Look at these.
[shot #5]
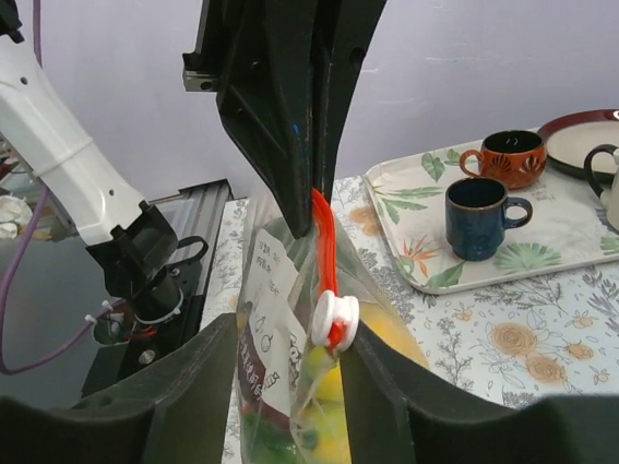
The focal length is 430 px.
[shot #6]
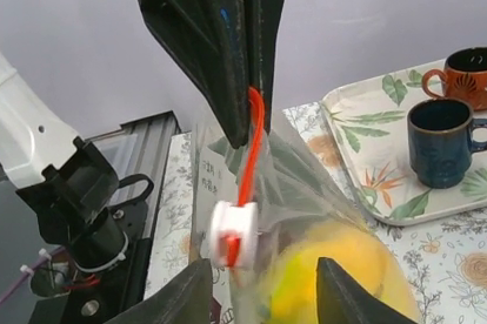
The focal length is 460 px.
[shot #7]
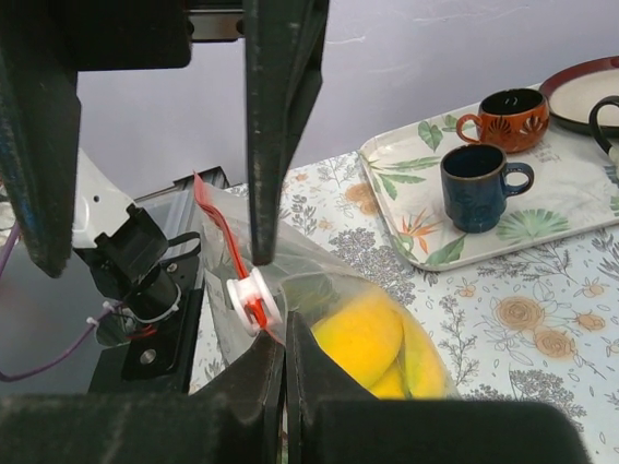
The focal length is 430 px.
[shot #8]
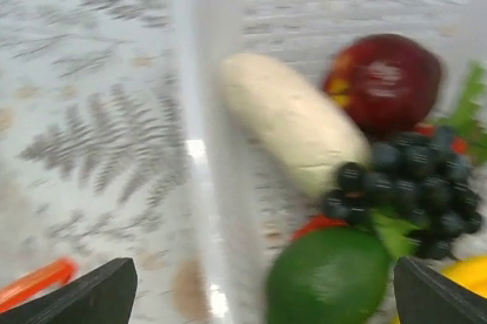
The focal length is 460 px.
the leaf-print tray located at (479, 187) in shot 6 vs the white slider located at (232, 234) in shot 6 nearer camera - the white slider
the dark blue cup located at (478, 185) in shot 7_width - 8.2 centimetres
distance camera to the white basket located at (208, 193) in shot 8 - 23.0 centimetres
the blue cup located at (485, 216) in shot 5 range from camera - 44.8 centimetres
